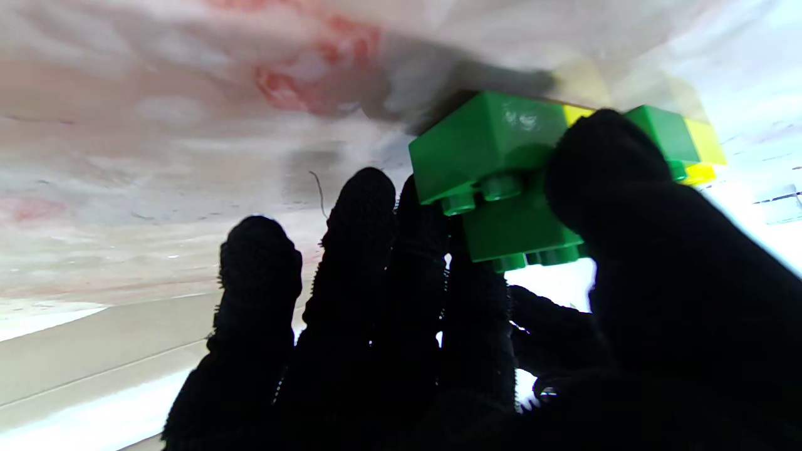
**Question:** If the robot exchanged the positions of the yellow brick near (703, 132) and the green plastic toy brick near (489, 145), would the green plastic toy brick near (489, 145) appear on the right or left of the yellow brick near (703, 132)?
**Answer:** right

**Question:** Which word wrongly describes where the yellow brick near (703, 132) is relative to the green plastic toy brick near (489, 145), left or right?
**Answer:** left

